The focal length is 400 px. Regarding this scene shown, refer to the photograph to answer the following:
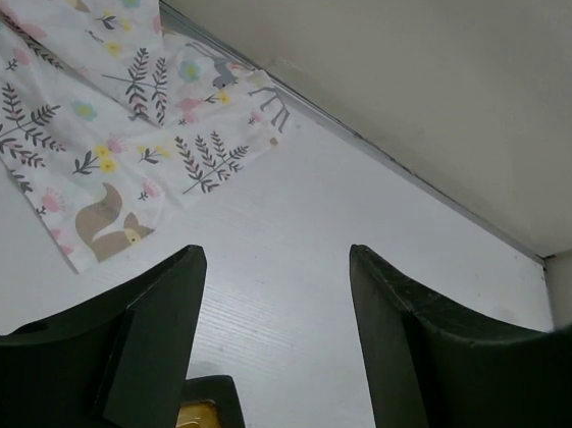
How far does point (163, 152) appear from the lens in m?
0.45

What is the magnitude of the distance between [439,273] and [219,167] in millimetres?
410

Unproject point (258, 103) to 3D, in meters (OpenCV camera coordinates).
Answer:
(-0.038, -0.155, 0.559)

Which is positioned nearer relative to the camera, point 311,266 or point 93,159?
point 93,159

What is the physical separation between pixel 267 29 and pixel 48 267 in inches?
15.52

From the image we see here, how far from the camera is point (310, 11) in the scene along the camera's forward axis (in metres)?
0.50

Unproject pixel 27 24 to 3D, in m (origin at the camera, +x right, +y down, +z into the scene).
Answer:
(-0.243, -0.178, 0.371)

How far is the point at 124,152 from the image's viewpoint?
1.375 ft

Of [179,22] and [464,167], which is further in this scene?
[464,167]

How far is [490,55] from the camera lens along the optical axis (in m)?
0.52

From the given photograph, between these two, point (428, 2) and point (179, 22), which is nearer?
point (428, 2)

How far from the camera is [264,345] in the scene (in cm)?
43.6

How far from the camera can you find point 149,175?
426 mm

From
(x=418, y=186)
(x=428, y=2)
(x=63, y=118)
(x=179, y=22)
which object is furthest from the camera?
(x=418, y=186)

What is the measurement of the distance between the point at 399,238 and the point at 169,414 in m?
0.56

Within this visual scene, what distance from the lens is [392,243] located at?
614mm

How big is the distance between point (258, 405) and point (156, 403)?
346mm

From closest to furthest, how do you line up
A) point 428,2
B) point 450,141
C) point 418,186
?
point 428,2, point 450,141, point 418,186

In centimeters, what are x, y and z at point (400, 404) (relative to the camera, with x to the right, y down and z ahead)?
(2.4, 3.9, 8.2)

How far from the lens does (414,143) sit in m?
0.68

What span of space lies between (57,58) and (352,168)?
1.351 ft

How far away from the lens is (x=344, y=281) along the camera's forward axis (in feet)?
1.75

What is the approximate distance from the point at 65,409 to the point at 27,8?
438 mm
